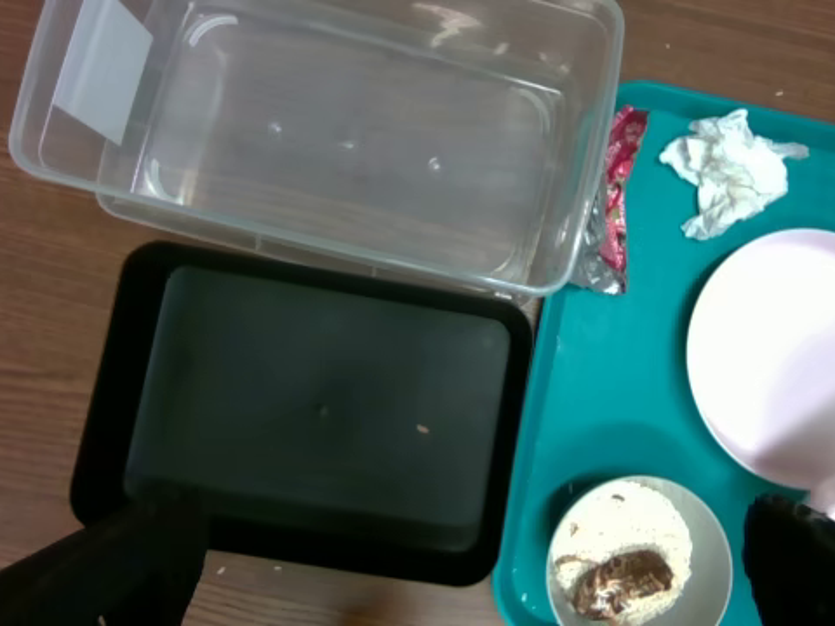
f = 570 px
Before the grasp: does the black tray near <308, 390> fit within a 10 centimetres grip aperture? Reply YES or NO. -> NO.
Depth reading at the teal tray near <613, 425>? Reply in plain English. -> Roughly 41 centimetres.
